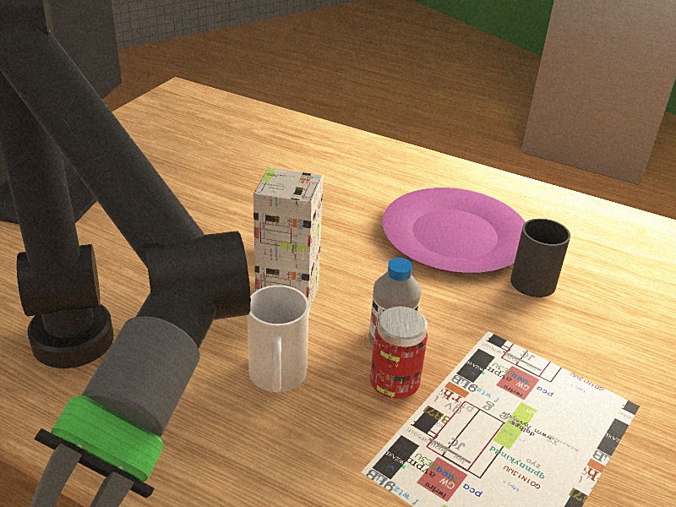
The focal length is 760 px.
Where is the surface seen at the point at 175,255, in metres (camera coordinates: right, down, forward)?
(-0.138, 0.002, 0.641)

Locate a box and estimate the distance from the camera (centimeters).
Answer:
(288, 231), 95.1 centimeters

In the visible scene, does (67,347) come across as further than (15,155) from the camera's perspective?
Yes

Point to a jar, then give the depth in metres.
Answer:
[398, 352], 0.865 metres

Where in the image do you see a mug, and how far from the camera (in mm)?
(540, 258), 1047 mm

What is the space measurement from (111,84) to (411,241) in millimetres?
631

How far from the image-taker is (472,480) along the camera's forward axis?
827mm

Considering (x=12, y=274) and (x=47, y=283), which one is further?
(x=12, y=274)

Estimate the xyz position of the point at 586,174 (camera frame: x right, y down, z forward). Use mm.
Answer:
(901, -286, 2733)

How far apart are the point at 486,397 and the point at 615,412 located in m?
0.156

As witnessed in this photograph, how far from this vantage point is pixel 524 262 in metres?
1.067

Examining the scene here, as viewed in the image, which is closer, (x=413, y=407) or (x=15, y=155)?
(x=15, y=155)

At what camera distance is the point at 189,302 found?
62.6 centimetres

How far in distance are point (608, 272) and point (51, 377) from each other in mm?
800

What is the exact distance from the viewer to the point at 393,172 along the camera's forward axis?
135.0cm

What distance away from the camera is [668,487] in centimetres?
83.3

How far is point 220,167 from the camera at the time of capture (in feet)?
4.381

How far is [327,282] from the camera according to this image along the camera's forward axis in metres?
1.091

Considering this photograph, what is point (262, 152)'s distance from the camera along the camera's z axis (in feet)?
4.547

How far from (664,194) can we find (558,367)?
191.2 centimetres
